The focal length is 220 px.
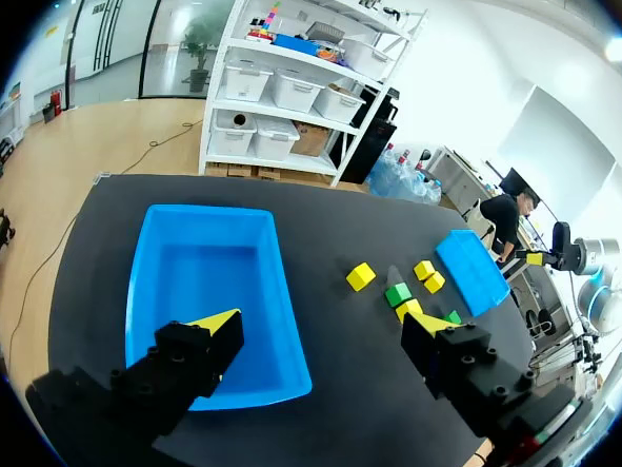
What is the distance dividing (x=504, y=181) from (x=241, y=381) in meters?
2.992

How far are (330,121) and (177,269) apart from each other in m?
1.452

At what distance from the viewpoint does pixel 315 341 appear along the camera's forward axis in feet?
0.886

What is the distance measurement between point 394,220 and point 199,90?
106.43 inches

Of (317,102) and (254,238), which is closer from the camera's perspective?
(254,238)

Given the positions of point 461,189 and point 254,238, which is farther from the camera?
point 461,189

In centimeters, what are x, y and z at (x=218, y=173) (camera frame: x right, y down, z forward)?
(-67.2, -43.0, 146.3)

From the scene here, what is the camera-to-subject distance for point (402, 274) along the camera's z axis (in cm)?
41.6

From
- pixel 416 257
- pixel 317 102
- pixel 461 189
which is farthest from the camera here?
pixel 461 189

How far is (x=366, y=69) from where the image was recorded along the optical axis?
1146 mm

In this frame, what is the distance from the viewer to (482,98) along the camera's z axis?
1.766 meters

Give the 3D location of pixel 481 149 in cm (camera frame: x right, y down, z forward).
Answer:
(249.2, -124.9, 237.4)

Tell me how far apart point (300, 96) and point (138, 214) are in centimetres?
129.1

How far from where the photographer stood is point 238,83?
1070 millimetres

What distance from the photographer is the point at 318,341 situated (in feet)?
0.890

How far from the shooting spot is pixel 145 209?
0.294 meters

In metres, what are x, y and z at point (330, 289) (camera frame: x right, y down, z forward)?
(0.030, 0.086, 0.335)

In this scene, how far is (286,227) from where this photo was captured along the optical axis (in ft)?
1.265

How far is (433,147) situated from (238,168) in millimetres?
2252

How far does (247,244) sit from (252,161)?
132.5cm

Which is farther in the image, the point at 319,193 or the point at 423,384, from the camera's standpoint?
the point at 319,193

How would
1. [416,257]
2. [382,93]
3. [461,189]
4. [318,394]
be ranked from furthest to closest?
[461,189] > [382,93] > [416,257] > [318,394]

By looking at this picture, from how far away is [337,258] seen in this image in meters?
0.382
